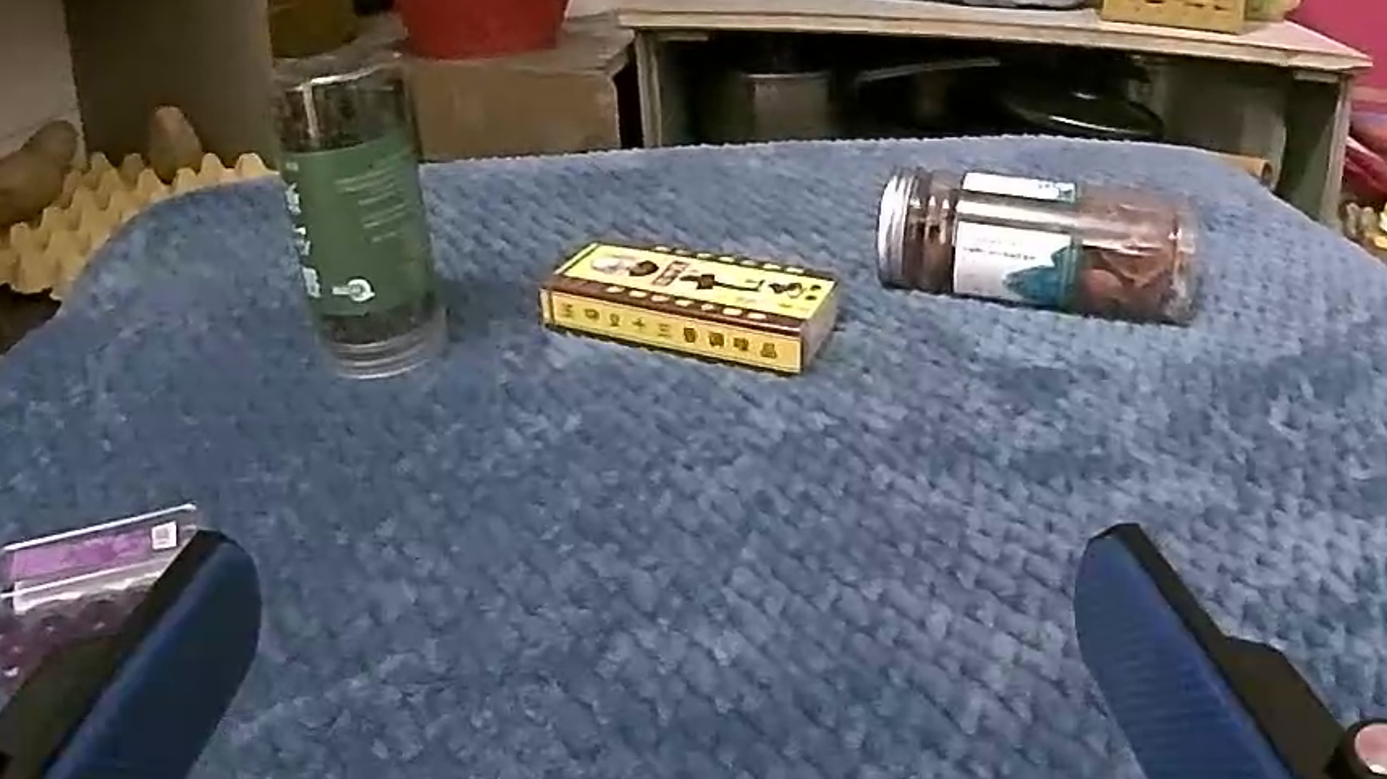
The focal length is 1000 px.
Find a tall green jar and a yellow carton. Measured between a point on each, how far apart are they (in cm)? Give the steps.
Tall green jar: pixel (359, 220), depth ≈ 38.4 cm
Yellow carton: pixel (691, 309), depth ≈ 41.2 cm
Difference across the image ≈ 13.7 cm
Depth difference = 41.2 − 38.4 = 2.8 cm
Straight-line distance = √(difference across the image² + depth difference²) = √(13.7² + 2.8²) = 14.0 cm
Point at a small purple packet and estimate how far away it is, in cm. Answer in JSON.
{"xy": [81, 584], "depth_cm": 26.3}
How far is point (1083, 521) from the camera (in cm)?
29.2
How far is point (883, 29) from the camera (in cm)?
89.6
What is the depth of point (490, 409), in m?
0.384
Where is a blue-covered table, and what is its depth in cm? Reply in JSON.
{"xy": [663, 689], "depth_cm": 24.5}
